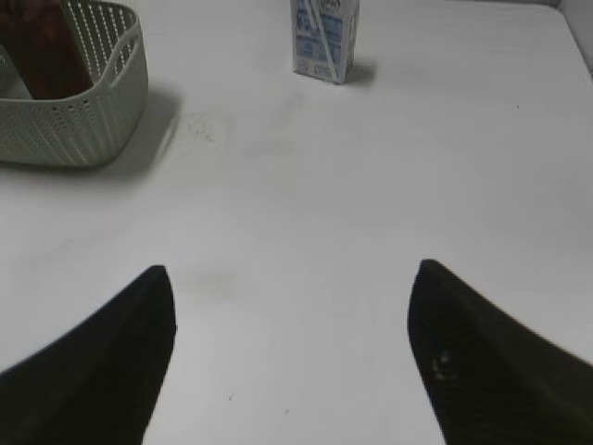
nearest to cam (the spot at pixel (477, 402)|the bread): not in view
the basket depth (centimetres): 35.7
